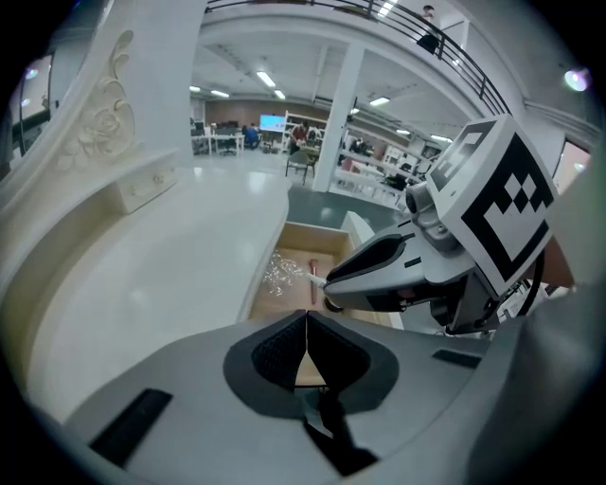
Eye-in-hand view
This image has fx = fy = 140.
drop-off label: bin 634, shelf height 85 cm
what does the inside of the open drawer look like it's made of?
light wood

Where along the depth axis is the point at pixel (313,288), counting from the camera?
about 0.309 m

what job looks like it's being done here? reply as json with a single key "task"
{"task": "handling items in an open drawer with grippers"}

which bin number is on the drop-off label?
634

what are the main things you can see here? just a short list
white table, open drawer, two grippers, marker cube, railing, office desks

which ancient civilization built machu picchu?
the inca

